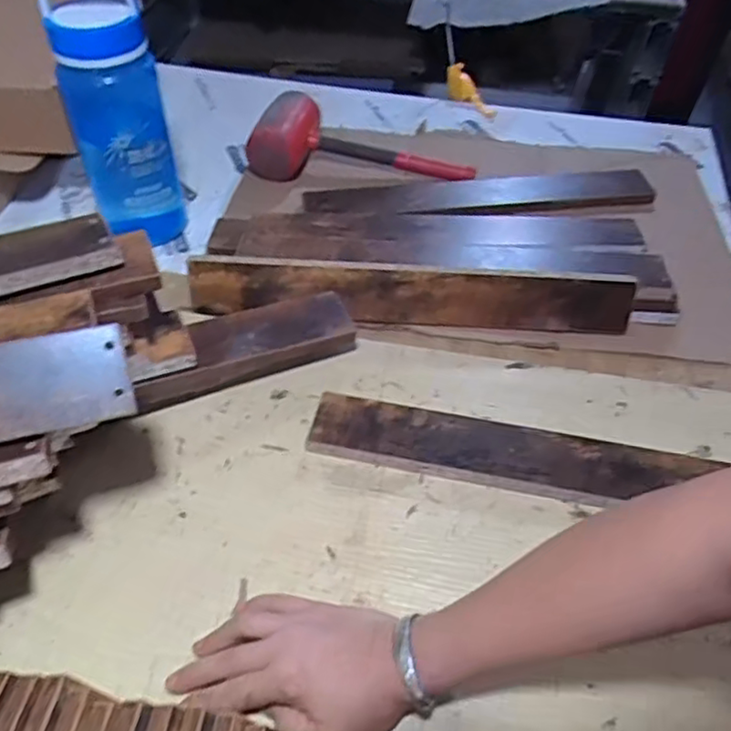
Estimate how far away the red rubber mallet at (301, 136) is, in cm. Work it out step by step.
Endpoints: (248, 169), (474, 168)
True span ≈ 31.9 cm
Span in the image = sqrt((474 - 248)^2 + (169 - 168)^2) = 226 px
Focal length ≈ 660 px
Distance = focal length * true span / span in the image = 660 * 31.9 / 226 = 93.2 cm
